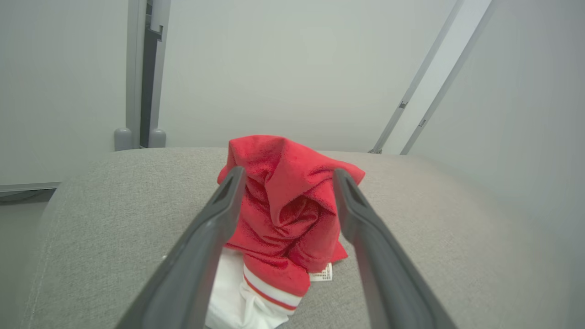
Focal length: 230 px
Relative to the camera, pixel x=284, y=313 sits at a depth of 16.9 cm.
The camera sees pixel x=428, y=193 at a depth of 47.2 cm.
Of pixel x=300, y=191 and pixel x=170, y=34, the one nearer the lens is pixel x=300, y=191.
